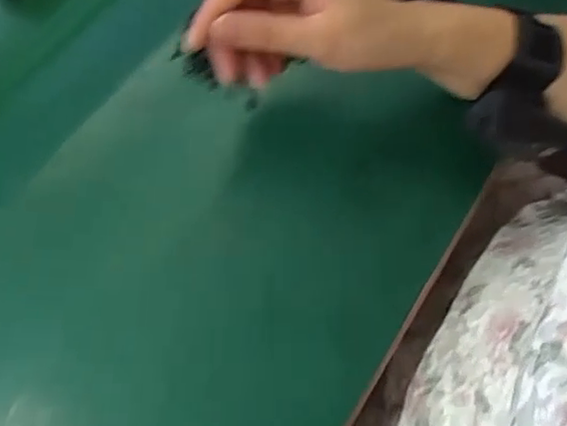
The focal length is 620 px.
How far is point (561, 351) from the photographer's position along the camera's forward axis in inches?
10.21

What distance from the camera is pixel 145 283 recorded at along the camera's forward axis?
0.45 meters

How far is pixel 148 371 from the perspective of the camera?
0.45 metres

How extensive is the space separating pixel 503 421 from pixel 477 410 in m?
0.02

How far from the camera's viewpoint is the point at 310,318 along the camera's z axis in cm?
45.7

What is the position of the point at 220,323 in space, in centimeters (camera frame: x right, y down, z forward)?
(-4.3, 7.5, 45.5)

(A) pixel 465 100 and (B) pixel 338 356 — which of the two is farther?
(B) pixel 338 356

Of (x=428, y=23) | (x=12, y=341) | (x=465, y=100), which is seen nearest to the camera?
(x=428, y=23)

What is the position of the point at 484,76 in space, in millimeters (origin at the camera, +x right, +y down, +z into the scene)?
(122, -83, 361)

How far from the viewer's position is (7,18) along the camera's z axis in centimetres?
44.7

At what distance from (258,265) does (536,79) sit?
0.23m

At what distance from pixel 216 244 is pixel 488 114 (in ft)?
0.68

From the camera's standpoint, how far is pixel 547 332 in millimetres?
274

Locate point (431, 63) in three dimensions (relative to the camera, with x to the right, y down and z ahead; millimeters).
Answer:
(86, -87, 347)

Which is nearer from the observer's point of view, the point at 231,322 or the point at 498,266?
the point at 498,266

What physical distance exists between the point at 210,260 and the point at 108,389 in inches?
4.18

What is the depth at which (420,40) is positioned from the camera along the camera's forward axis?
0.33 m

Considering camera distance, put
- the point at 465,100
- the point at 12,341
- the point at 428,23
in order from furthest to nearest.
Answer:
1. the point at 12,341
2. the point at 465,100
3. the point at 428,23

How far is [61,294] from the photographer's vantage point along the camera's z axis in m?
0.43

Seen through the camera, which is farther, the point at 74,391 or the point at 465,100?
the point at 74,391

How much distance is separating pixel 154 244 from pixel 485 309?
8.83 inches

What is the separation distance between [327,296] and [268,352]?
0.185 feet

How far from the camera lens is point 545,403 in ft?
0.81
